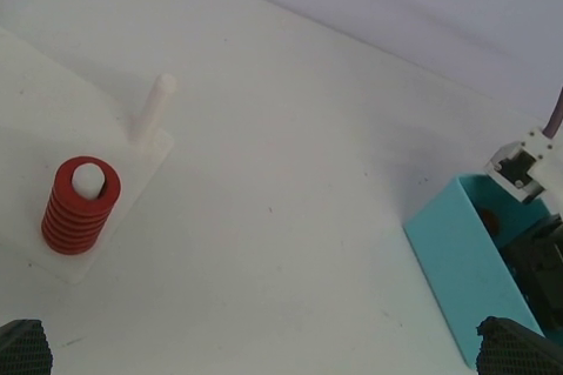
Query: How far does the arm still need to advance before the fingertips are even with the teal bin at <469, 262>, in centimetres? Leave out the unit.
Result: 21.2
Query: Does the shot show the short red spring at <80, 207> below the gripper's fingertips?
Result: no
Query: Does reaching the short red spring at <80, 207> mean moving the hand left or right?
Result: left
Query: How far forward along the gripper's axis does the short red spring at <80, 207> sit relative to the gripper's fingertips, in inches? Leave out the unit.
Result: 4.4
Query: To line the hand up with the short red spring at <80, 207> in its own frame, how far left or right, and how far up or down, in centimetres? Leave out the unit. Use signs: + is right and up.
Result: (-7.9, -2.5)
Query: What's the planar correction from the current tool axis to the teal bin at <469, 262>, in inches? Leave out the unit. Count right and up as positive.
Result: (6.2, -5.0)
